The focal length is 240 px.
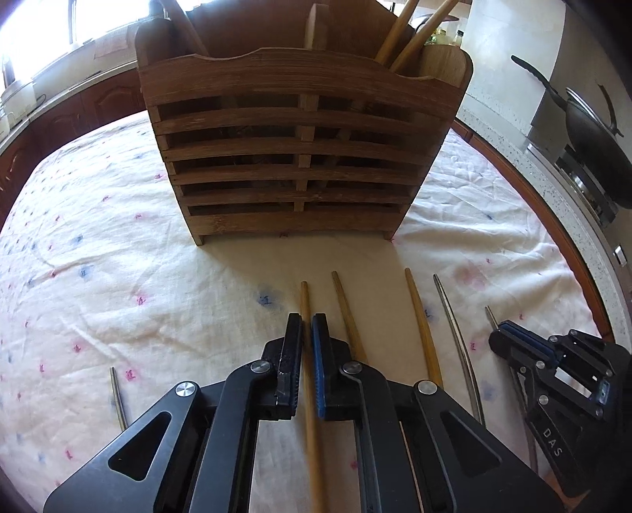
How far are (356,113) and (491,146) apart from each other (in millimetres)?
401

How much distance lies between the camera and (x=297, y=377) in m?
0.079

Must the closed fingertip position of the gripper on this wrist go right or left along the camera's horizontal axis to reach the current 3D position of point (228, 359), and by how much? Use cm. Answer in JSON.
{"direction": "left", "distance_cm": 3.8}

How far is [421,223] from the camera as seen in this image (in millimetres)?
184

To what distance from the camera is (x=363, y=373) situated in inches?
3.01

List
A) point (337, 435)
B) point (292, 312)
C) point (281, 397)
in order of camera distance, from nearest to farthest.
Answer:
point (281, 397) → point (337, 435) → point (292, 312)

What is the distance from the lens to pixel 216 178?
0.112m

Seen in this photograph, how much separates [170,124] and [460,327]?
20.1 centimetres

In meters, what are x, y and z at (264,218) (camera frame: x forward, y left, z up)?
(0.141, 0.023, 0.024)

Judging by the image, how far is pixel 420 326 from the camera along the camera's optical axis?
13.3 centimetres

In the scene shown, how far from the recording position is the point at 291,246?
0.515 feet

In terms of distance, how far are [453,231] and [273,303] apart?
16.3 cm

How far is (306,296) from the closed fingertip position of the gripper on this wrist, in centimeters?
1.5

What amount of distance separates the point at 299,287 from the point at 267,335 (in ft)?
0.113

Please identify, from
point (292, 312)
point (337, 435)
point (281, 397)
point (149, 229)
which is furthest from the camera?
point (149, 229)

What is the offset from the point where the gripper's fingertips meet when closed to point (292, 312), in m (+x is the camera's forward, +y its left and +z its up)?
(0.001, 0.006, 0.006)

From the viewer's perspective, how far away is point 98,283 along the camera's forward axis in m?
0.123

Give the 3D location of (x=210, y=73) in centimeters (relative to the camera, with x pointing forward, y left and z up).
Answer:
(6.9, 3.6, 7.1)

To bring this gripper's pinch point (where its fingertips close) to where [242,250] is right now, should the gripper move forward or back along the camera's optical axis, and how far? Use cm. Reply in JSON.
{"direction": "forward", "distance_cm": 2.1}

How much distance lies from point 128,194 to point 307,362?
0.202 m

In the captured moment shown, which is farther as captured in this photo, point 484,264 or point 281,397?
point 484,264

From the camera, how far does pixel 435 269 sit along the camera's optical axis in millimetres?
160

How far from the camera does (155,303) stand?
123mm

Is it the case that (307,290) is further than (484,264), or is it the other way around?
(484,264)

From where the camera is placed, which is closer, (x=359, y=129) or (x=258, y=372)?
(x=258, y=372)

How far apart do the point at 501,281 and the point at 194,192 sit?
0.785 feet

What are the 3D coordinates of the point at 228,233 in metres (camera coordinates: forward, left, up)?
(0.147, 0.047, 0.016)
